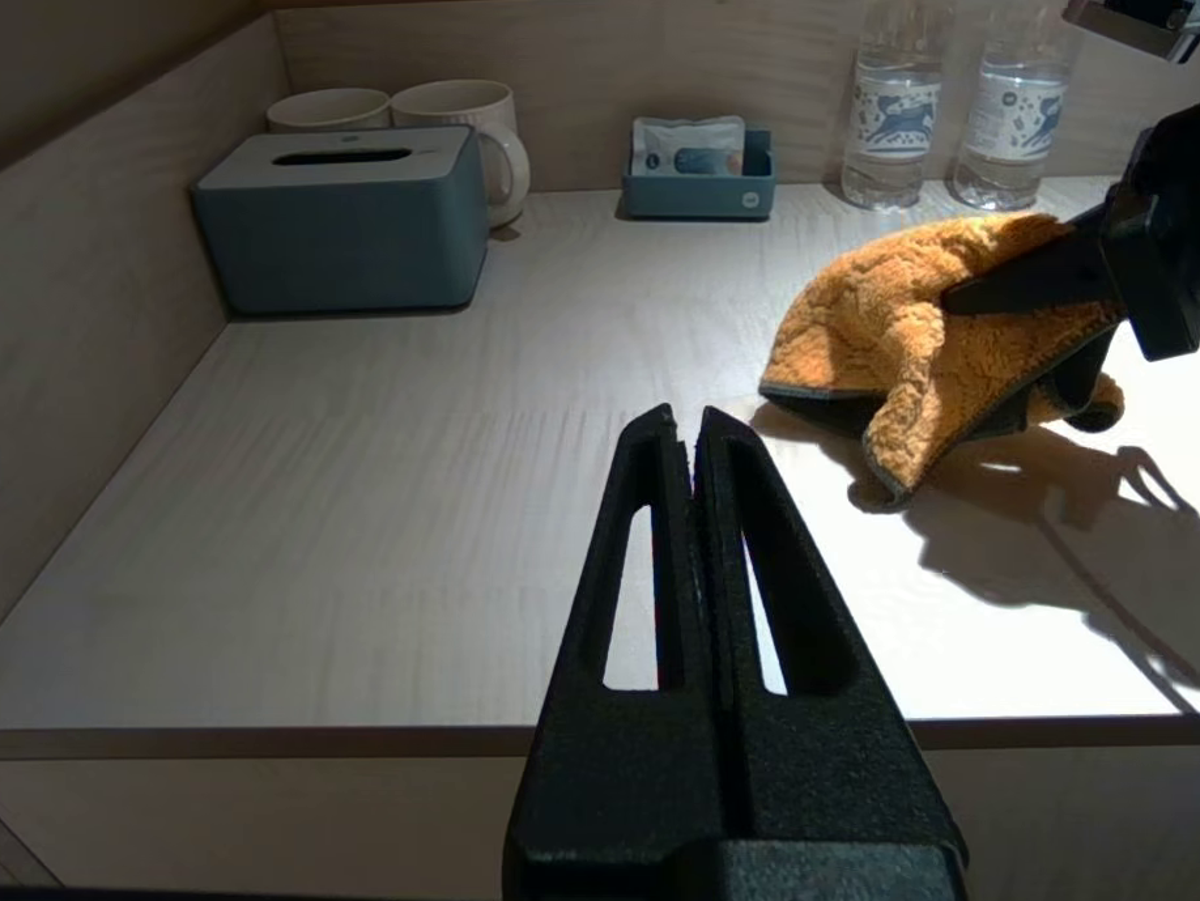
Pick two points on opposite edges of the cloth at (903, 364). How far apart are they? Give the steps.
Actual size ≈ 14.9 cm
Opposite edges: (785, 406), (1075, 304)
Apparent size = √((1075 - 785)² + (406 - 304)²) = 307 px
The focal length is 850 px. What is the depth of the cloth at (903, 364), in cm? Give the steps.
Depth = focal length × actual size / apparent size = 850 × 14.9 / 307 = 41.3 cm
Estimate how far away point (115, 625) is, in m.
0.360
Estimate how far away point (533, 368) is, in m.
0.504
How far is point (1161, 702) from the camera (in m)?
0.308
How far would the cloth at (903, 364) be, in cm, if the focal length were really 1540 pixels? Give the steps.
Depth = focal length × actual size / apparent size = 1540 × 14.9 / 307 = 74.7 cm
